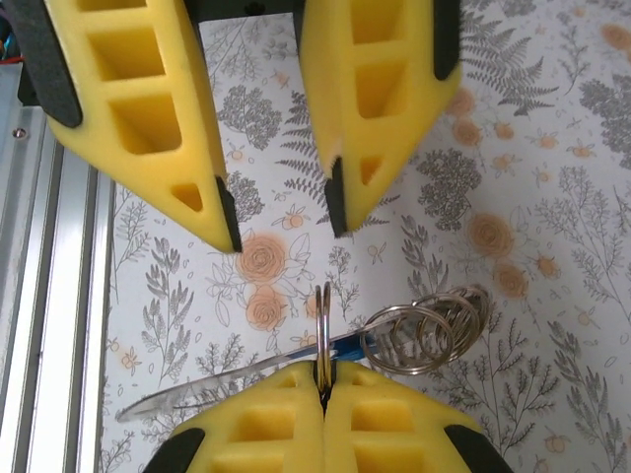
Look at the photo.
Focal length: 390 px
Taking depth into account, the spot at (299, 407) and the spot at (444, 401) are 9.5 inches apart.
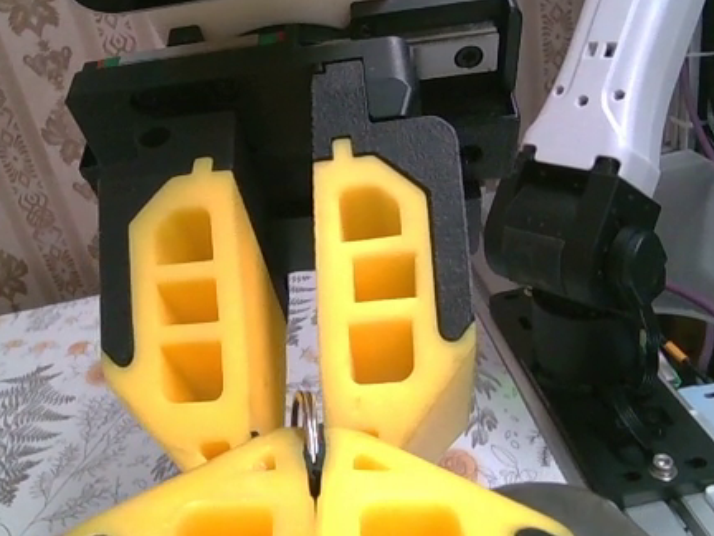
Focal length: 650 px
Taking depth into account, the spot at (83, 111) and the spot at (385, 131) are 2.5 inches apart.
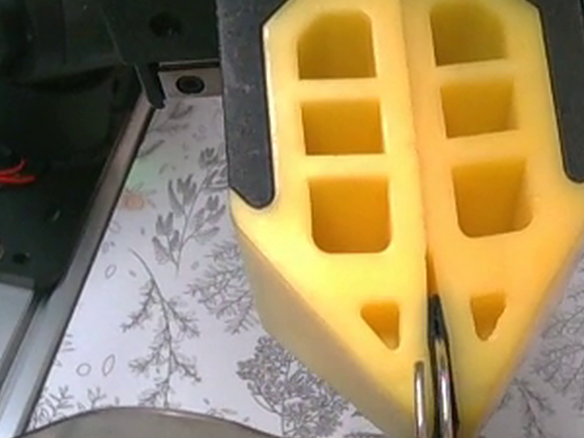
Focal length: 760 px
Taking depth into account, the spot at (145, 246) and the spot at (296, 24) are 13.3 inches apart.
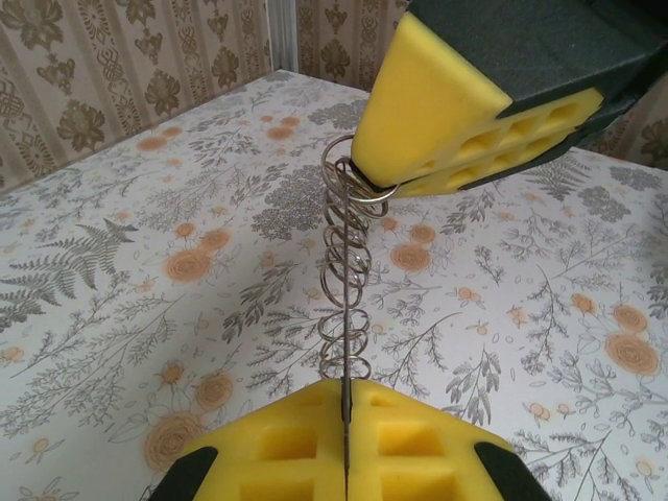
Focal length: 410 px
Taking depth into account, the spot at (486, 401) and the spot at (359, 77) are 26.1 inches apart.
